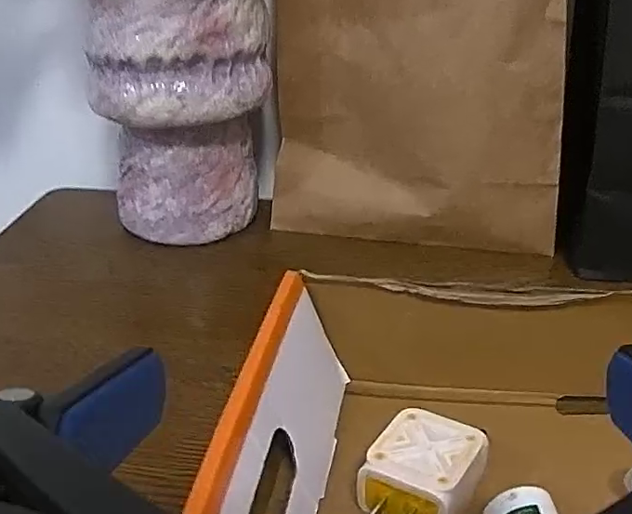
Input: What's the depth of the spot at (348, 494) in this frame?
A. 428 millimetres
B. 291 millimetres
Output: B
Input: What's the depth of the spot at (578, 190) in this frame?
A. 3841 millimetres
B. 441 millimetres
C. 907 millimetres
D. 1866 millimetres
Output: B
Input: What's the depth of the spot at (599, 283) in this frame?
A. 777 millimetres
B. 448 millimetres
Output: B
Input: What's the depth of the spot at (69, 47) in this frame?
A. 369 millimetres
B. 855 millimetres
C. 243 millimetres
D. 562 millimetres
Output: D
